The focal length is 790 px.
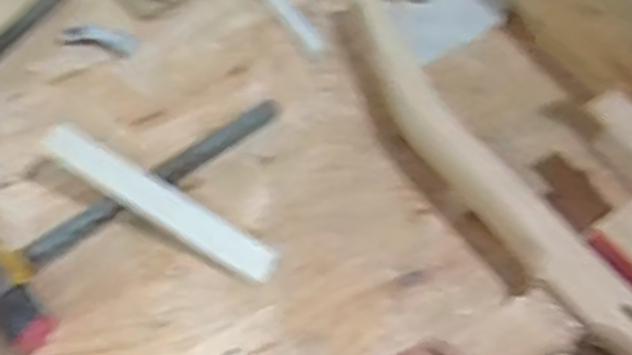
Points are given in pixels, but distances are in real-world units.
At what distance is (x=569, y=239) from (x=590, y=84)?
21.8 centimetres

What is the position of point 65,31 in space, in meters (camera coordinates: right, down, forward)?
(-0.254, -0.148, 0.777)

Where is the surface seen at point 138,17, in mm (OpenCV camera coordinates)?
(-184, -166, 801)

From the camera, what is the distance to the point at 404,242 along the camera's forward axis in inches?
28.73

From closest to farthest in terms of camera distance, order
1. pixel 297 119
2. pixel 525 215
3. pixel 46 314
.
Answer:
pixel 46 314
pixel 525 215
pixel 297 119

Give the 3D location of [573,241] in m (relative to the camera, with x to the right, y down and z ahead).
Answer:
(0.216, 0.053, 0.688)

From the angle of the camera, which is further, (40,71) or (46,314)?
(40,71)

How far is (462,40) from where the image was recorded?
2.804 feet

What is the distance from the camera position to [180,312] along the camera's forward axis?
66.1 centimetres

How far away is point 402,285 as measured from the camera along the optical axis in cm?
70.9

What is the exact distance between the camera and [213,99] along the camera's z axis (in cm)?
77.3

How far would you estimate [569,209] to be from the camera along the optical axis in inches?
30.26

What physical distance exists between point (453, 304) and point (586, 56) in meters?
0.304

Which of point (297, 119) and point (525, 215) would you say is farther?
point (297, 119)

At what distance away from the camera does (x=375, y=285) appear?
70.6cm

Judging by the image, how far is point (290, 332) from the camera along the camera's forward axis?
67.1 cm

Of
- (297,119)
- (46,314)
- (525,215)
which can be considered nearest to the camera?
(46,314)

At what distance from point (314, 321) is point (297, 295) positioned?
0.027 m

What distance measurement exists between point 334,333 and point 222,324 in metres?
0.097

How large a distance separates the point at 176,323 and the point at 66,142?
0.180 m

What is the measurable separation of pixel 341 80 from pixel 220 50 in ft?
0.421

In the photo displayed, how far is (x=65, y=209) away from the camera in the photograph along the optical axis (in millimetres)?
682
